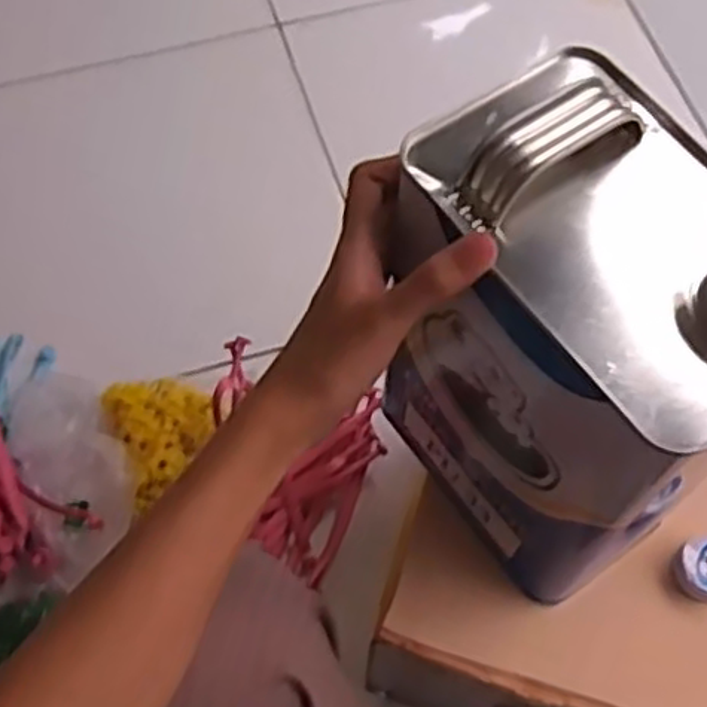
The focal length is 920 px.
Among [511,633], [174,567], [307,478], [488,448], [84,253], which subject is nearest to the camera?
[174,567]

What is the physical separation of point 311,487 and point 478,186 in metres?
0.457

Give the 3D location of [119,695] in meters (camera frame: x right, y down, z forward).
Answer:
(-0.084, 0.123, 0.328)

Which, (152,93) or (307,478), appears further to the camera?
(152,93)

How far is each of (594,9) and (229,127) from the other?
0.427m

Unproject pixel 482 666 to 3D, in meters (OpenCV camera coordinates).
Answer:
(0.072, 0.174, 0.505)

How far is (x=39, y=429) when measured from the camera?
2.533ft

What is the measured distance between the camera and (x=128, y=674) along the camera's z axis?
1.088 ft

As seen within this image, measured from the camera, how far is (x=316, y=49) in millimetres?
1028

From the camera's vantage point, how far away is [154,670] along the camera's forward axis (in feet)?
1.109

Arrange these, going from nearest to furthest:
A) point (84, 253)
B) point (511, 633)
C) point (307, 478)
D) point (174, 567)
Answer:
1. point (174, 567)
2. point (511, 633)
3. point (307, 478)
4. point (84, 253)

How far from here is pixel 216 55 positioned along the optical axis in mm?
1028

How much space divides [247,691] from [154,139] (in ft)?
2.468

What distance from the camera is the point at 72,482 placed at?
750 mm

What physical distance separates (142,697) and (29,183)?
736mm

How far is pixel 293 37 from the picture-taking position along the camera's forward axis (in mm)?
1030

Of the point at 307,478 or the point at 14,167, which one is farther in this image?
the point at 14,167

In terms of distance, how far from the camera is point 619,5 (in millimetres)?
1049

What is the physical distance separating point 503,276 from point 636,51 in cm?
77.3

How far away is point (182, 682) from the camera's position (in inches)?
14.20

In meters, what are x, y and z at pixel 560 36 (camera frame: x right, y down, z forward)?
(0.227, -0.346, 1.023)

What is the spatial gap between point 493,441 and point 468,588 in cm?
13.3

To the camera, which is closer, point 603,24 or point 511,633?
point 511,633
